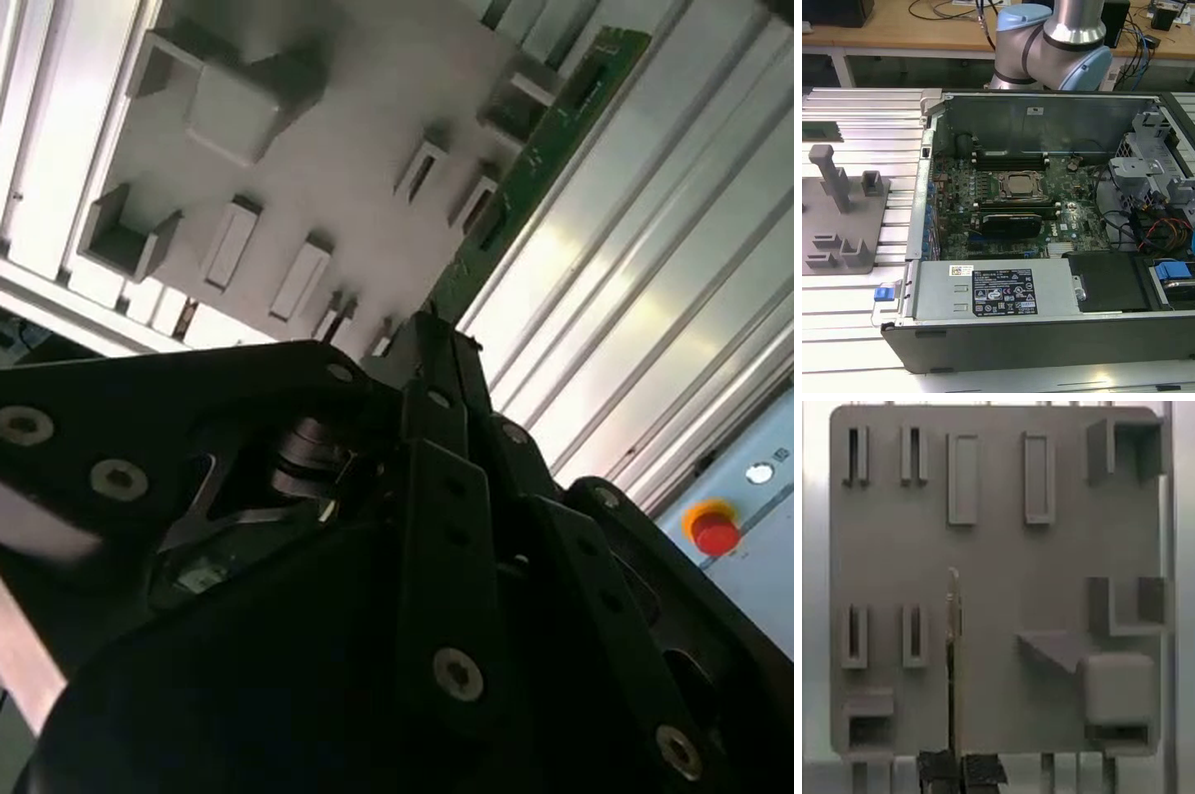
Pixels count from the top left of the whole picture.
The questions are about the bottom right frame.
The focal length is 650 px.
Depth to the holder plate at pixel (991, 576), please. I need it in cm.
~40.6 cm

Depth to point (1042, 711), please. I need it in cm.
~41.9 cm

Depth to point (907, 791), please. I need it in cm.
~41.5 cm

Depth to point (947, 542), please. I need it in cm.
~40.0 cm

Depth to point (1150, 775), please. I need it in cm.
~43.9 cm

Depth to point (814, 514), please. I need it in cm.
~39.2 cm

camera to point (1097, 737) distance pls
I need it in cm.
~40.7 cm

